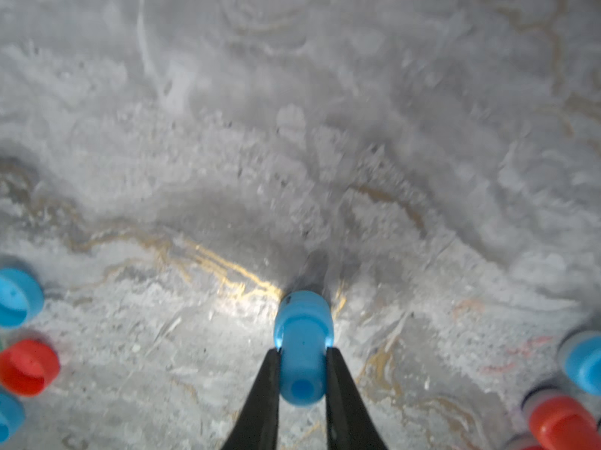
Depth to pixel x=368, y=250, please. Roughly 4.2 in from the viewpoint.
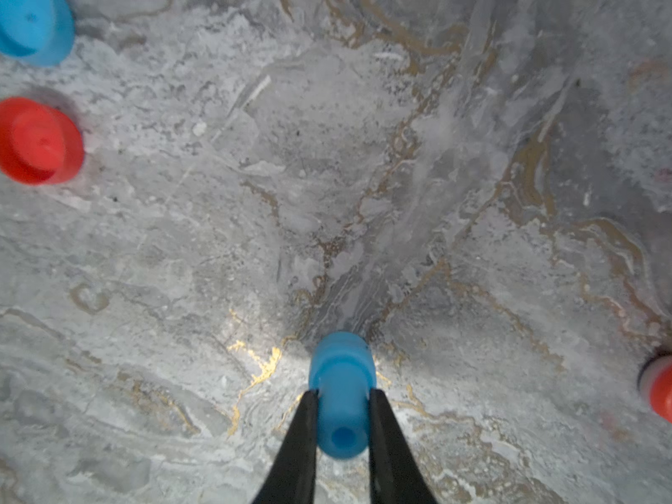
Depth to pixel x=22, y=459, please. Roughly 5.2 in from the viewpoint.
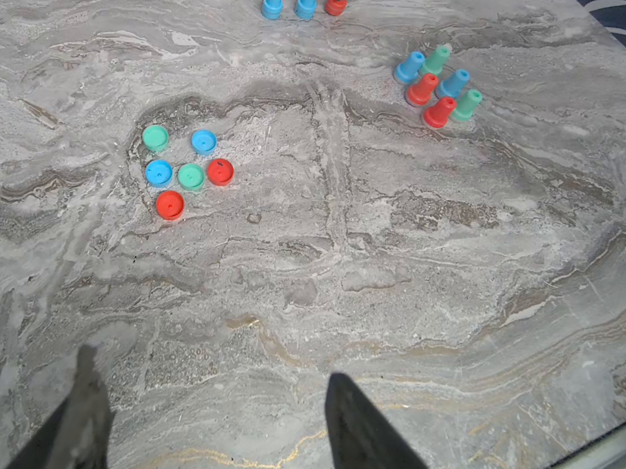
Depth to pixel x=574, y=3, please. Roughly 26.4 in from the viewpoint.
